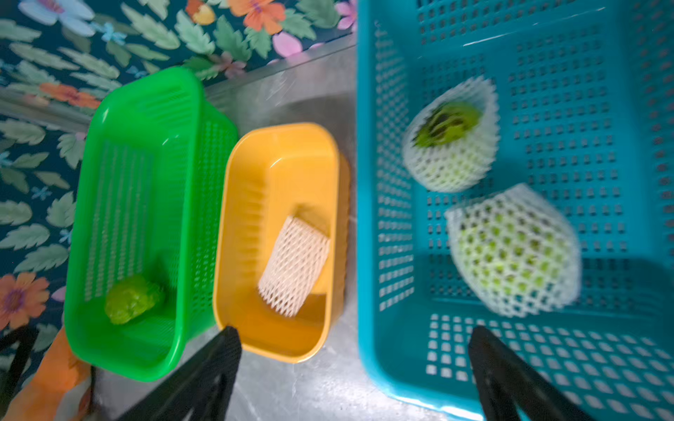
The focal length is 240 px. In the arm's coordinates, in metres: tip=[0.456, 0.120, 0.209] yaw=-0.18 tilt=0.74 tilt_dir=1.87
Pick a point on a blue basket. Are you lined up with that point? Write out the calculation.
Blue basket: at (547, 73)
Spot straight below the gripper: (410, 285)
Offset right in the picture ~ 0.141 m
Offset up in the picture ~ 0.203 m
Picture right, in the arm's axes = (cos(yaw), sin(yaw)) = (cos(-0.18), sin(-0.18)) = (0.984, -0.179)
Picture up, in the arm's axes = (-sin(yaw), cos(yaw)) = (0.179, 0.984)
Move = offset right * picture right + offset up * picture up = 0.141 * (0.984, -0.179) + 0.203 * (0.179, 0.984) = (0.175, 0.175) m
Target = tip + move = (0.456, 0.120) + (0.175, 0.175) = (0.631, 0.295) m
Distance to move = sqrt(0.175**2 + 0.175**2) = 0.247 m
Lined up (within 0.02 m)? 0.247 >= 0.02, so no
